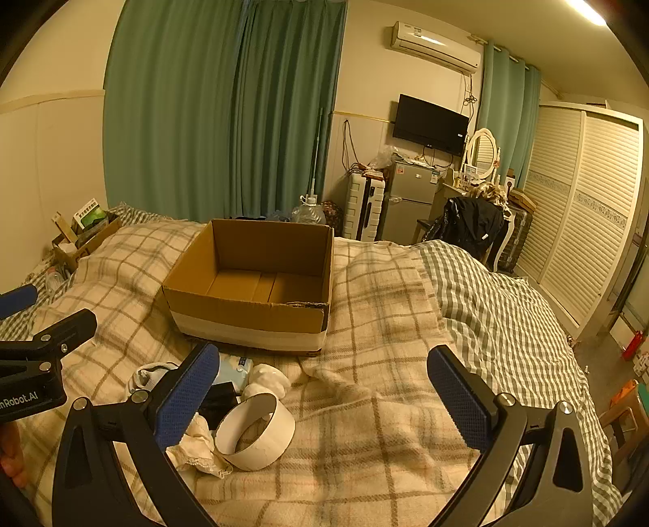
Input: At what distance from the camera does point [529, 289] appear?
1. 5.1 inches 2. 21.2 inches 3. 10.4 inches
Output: 2
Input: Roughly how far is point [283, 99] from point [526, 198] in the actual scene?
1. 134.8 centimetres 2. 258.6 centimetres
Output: 2
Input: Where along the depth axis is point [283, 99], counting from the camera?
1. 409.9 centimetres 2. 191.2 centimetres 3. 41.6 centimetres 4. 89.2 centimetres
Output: 2
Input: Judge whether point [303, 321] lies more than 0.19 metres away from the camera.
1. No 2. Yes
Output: 2
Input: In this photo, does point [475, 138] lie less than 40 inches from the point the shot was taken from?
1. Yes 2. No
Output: 2
